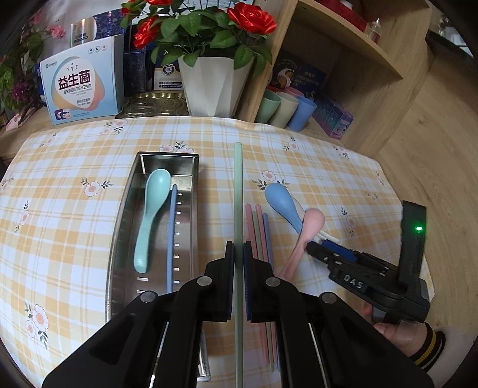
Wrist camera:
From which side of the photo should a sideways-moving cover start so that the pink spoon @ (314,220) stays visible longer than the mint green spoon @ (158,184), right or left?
left
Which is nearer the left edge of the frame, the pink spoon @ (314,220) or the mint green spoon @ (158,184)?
the mint green spoon
